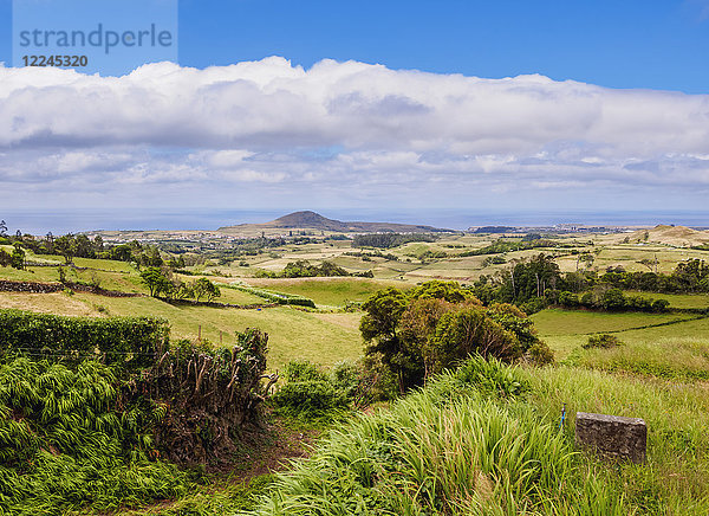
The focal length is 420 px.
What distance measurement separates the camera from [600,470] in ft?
13.4

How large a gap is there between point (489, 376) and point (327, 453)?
11.6 feet

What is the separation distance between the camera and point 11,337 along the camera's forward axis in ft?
31.8

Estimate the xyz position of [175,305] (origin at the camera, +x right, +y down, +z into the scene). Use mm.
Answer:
(-14695, 3928, 34406)

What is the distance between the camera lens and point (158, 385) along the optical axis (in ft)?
30.0

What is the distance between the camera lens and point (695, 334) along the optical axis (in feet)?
124

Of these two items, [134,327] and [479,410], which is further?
[134,327]

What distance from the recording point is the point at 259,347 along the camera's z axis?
36.8 ft

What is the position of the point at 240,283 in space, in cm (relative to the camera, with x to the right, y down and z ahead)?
(-1707, 380, 6275)

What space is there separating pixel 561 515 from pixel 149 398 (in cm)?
815

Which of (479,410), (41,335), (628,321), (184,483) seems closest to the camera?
(479,410)

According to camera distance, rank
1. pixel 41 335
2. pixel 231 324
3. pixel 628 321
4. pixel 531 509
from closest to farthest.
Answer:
pixel 531 509 < pixel 41 335 < pixel 231 324 < pixel 628 321

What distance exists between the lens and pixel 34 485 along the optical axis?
6805 millimetres

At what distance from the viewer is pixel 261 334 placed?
1182 centimetres

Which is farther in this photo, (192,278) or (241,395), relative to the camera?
(192,278)

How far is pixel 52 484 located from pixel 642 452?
861 centimetres

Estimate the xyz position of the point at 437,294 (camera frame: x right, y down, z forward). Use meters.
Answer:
(5.56, 2.40, 27.95)

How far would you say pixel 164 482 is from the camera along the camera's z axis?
25.5 feet

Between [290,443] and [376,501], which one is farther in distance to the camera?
[290,443]

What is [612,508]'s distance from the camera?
3318 millimetres

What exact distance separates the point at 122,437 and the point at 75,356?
246cm

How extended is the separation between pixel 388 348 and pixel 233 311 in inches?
824

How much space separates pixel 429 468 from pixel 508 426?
92cm
